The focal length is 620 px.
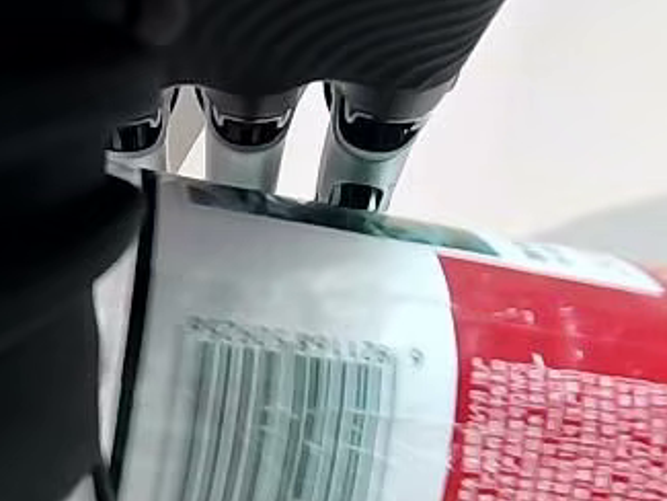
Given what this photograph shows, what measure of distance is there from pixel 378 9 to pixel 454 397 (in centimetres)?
5.1

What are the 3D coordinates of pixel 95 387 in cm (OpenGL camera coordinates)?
(-2.6, -1.5, -6.5)

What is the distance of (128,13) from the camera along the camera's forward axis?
51mm

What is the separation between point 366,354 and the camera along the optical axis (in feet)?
0.287

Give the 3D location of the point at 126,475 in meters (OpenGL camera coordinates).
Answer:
(-0.027, -0.030, -0.077)

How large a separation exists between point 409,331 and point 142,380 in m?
0.038

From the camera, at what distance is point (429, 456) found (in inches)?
3.50

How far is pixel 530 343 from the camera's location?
3.81 inches

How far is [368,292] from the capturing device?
9.2 cm

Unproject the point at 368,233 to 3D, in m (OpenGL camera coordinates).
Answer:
(0.005, 0.002, -0.099)

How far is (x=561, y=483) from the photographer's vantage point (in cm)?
9.5

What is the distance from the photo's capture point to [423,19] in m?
0.076

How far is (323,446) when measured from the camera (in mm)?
84

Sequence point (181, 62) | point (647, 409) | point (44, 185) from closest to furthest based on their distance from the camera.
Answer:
point (44, 185)
point (181, 62)
point (647, 409)

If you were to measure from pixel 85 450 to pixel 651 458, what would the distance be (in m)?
0.081

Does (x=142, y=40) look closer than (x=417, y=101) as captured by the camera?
Yes

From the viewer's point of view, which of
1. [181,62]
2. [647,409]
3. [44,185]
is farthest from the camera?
[647,409]

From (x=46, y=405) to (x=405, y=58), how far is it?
0.195ft

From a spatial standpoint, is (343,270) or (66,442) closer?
(66,442)

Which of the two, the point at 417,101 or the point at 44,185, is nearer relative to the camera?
the point at 44,185

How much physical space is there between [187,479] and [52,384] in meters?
0.029

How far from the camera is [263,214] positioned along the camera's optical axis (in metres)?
0.096
